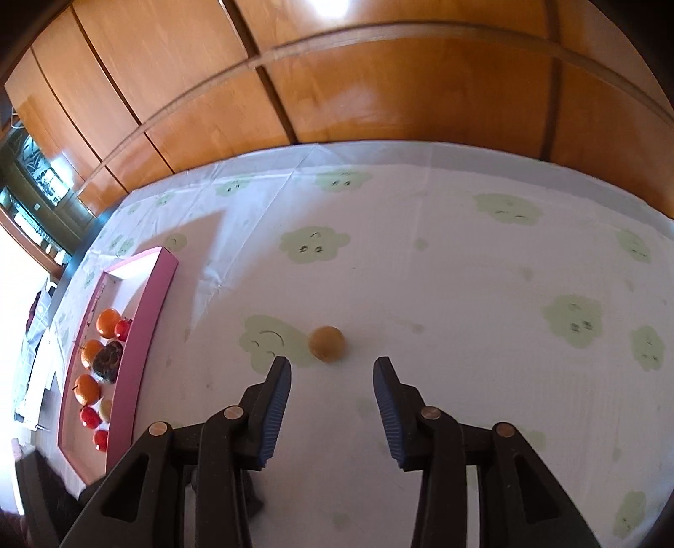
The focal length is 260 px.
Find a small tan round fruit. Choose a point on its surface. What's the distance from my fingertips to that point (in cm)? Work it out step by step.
Where the fingertips would meet: at (333, 365), depth ~ 12.9 cm
Small tan round fruit: at (326, 341), depth ~ 16.0 cm
Forward = object depth - fingertip depth = 16.0 - 12.9 = 3.1 cm
Right of the fingertips ~ -0.4 cm
Down from the fingertips ~ -0.7 cm
Distance = sqrt(forward**2 + right**2 + down**2) = sqrt(3.1**2 + (-0.4)**2 + (-0.7)**2) = 3.2 cm
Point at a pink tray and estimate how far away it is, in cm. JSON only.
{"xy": [134, 286], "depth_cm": 28.1}
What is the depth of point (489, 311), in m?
0.156
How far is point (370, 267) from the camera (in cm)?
20.1
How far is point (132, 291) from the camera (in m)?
0.277
